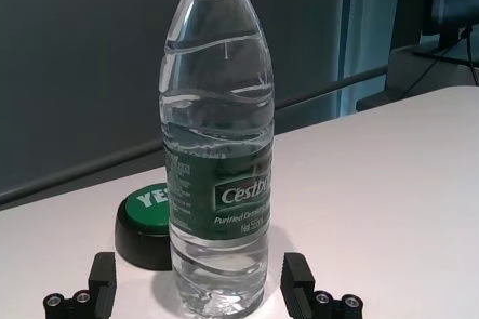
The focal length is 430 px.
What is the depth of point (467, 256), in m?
0.31
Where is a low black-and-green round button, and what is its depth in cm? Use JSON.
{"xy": [143, 244], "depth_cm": 31.6}
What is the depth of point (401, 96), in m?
1.04
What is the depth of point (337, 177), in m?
0.43
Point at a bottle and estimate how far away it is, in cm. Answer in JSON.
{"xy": [215, 80], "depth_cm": 20.7}
